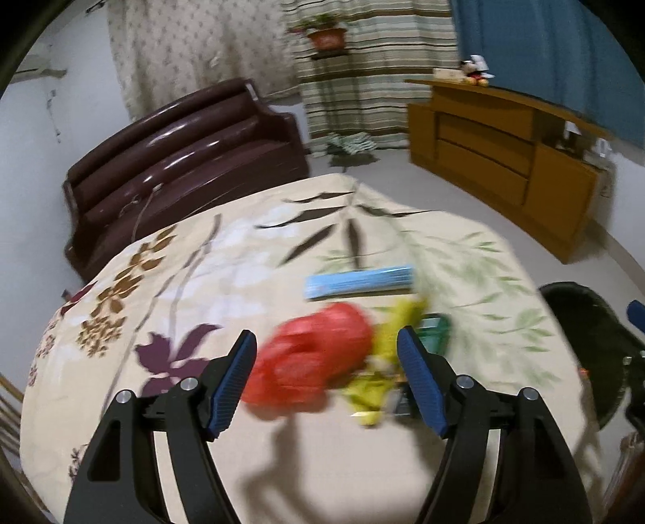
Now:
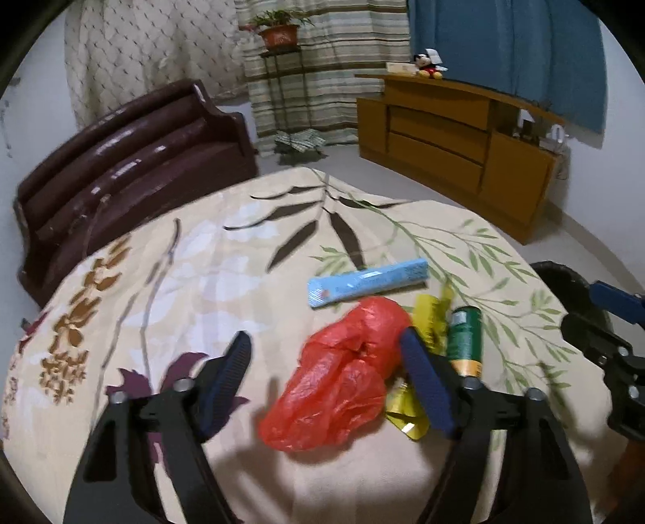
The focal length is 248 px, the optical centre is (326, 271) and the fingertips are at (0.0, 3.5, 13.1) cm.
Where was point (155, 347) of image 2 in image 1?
[181, 317]
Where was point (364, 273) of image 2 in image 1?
[356, 275]
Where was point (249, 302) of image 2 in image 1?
[261, 289]
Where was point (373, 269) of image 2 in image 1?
[365, 271]
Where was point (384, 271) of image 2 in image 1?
[373, 274]
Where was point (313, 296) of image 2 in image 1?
[308, 291]
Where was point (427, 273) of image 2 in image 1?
[411, 280]
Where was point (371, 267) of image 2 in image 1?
[365, 270]
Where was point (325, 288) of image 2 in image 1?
[320, 284]
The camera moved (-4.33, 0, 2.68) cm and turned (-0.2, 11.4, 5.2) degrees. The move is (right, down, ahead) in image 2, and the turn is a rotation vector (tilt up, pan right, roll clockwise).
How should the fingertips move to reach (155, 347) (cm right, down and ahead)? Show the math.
In image 1: (181, 317)
Lens distortion: too large to triangulate
Depth by eye ≈ 15.5 cm
Right of the camera ≈ -13.5 cm
Down from the camera ≈ 6.1 cm
Offset = (right, down, depth) − fingertips = (-13.5, 6.1, 15.5) − (0.0, 3.5, 13.1) = (-13.5, 2.6, 2.4) cm
Would closing now pinch that exact spot? no
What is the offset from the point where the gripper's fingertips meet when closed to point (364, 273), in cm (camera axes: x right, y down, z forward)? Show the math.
In image 1: (356, 275)
Lens distortion: small
Corrected for the turn = (356, 275) rotated by (0.2, -11.4, -5.2) degrees = (307, 274)
Disparity in x = 307 − 364 = -57 px
Pixels from centre = 307 − 326 = -19 px
Depth = (focal length × move right − pixels from centre × move ahead) / disparity = (248 × (-4.33) − (-19) × 2.68) / (-57) = (-1073.84 − (-50.92)) / (-57) = -1022.92 / (-57) = 17.9 cm
Right of the camera = (x − centre x) × depth / focal length = (364 − 326) × 17.9 / 248 = 2.7 cm
Down from the camera = (y − centre y) × depth / focal length = (273 − 271) × 17.9 / 248 = 0.1 cm
Offset = (right, down, depth) − fingertips = (2.7, 0.1, 17.9) − (0.0, 3.5, 13.1) = (2.7, -3.4, 4.8) cm
Would closing now pinch that exact spot? no
